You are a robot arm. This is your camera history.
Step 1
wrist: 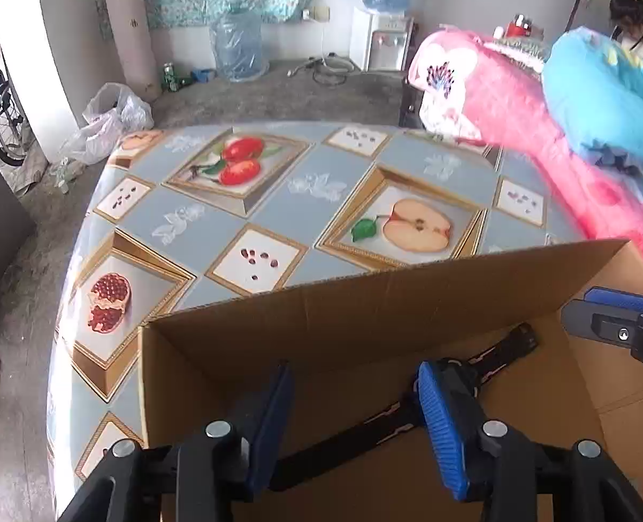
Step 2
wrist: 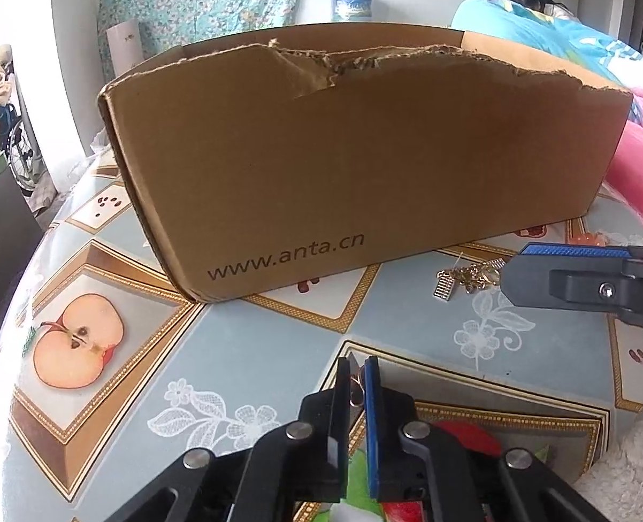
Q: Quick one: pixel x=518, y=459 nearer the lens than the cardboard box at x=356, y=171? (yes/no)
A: yes
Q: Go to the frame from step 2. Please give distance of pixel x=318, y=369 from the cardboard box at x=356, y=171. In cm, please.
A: They're about 8.4 cm apart.
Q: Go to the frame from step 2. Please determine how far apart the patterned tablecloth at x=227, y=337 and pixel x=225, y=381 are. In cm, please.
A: About 2.3 cm, straight-line.
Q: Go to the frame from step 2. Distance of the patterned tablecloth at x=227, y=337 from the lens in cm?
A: Its depth is about 14.8 cm.
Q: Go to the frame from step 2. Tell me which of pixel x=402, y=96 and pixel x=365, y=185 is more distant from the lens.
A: The farther one is pixel x=365, y=185.
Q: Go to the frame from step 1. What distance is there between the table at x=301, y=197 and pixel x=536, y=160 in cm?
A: Somewhere around 35.7 cm.
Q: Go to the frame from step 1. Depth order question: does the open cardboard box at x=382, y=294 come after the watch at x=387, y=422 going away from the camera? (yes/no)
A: no
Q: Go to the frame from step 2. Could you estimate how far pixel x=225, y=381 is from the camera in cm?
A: About 13.2 cm from the camera.
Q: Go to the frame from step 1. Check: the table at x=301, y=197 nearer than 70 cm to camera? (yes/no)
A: yes
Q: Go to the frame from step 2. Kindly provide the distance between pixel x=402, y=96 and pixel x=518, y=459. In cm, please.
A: 12.4 cm or so.
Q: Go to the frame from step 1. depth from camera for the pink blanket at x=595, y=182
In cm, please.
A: That's 32.6 cm.
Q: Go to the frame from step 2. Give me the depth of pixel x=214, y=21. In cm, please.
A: 154.5 cm from the camera.
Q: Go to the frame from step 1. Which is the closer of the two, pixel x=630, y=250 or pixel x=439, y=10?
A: Pixel x=630, y=250, I think.
